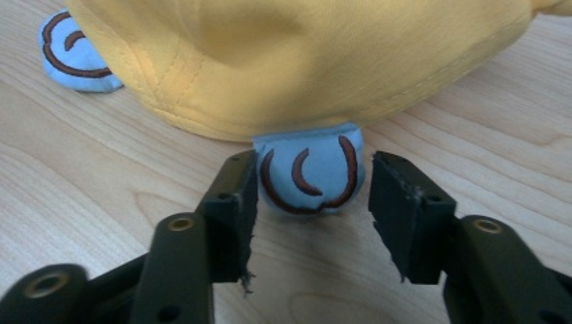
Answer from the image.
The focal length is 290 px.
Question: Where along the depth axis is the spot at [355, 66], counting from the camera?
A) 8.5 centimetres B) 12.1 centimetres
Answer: A

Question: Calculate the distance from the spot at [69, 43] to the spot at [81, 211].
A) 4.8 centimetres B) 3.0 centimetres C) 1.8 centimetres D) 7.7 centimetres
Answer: D

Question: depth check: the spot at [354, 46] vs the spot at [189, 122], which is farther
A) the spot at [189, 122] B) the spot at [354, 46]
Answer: A

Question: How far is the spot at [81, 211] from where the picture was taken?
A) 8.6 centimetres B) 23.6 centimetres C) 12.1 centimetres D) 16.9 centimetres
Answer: C

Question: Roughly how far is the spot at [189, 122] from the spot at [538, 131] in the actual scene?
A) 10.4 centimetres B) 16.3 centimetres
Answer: B

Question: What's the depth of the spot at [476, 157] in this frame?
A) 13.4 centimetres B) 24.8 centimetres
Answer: A

